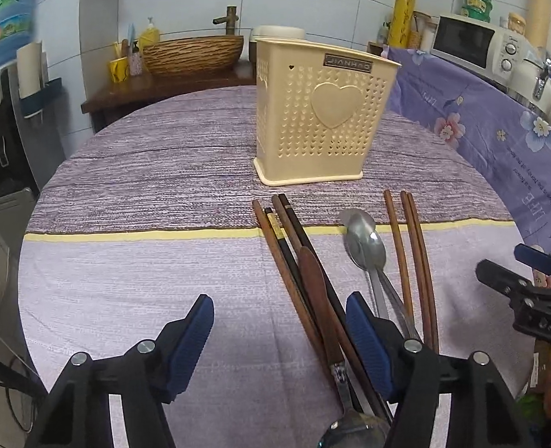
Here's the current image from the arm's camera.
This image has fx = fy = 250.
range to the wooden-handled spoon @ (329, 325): 16cm
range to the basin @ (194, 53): 64cm
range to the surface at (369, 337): 8cm
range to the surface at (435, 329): 16cm
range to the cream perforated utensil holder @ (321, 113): 23cm
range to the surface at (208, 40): 63cm
